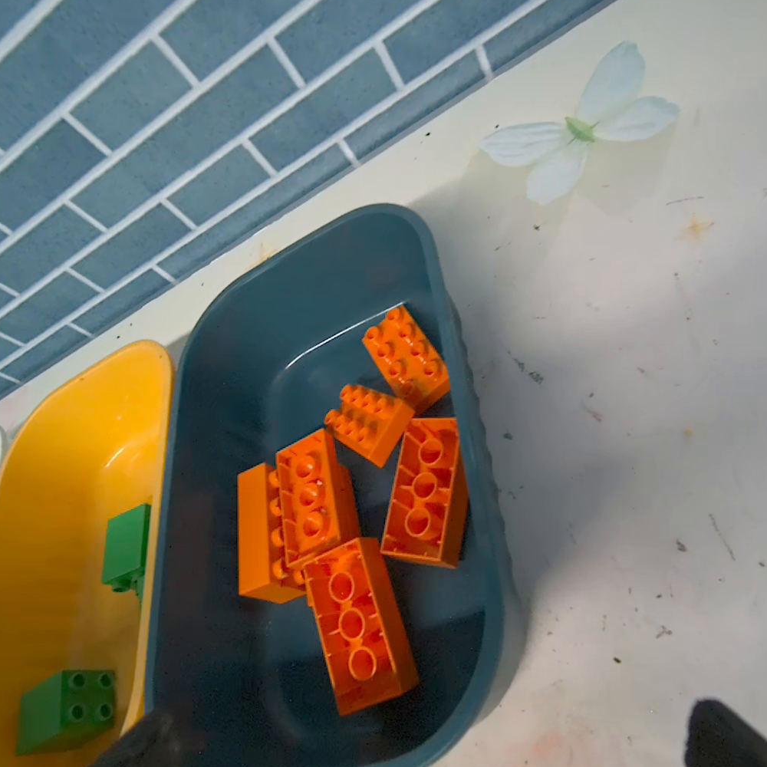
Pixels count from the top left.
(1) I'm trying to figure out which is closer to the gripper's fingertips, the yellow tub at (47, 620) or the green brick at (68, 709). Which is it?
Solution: The green brick.
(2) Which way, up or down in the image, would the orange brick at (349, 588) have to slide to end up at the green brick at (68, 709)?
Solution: Down.
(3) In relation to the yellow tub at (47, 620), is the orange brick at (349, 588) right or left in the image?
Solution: Right.
